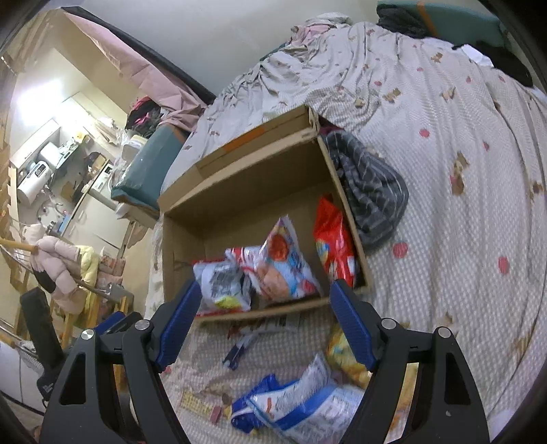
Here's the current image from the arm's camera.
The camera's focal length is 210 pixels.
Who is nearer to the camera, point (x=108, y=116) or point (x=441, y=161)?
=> point (x=441, y=161)
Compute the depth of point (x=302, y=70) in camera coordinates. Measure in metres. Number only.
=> 0.726
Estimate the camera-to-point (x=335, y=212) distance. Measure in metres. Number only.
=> 0.203
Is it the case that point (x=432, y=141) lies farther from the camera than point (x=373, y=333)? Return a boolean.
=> true
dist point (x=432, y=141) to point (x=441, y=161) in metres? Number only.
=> 0.047
